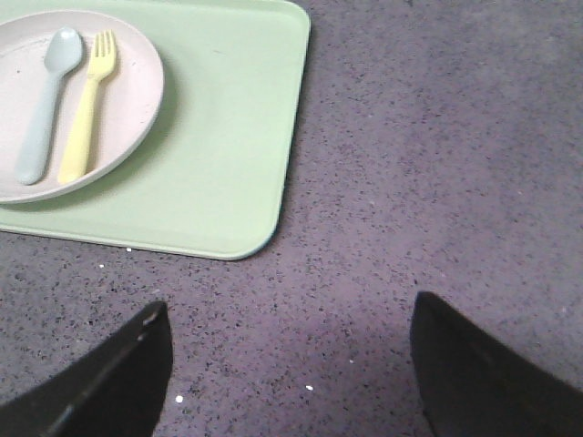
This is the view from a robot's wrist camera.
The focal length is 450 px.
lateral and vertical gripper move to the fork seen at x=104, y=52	16.9 centimetres to the left / 6.0 centimetres up
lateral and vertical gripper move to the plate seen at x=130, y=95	13.8 centimetres to the left / 2.7 centimetres up
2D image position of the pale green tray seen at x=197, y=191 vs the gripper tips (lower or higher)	higher
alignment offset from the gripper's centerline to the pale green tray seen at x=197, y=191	7.4 centimetres to the left / 3.6 centimetres down
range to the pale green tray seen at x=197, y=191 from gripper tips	23.7 centimetres
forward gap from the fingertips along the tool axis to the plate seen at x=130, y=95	28.9 centimetres
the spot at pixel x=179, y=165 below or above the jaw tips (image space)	above
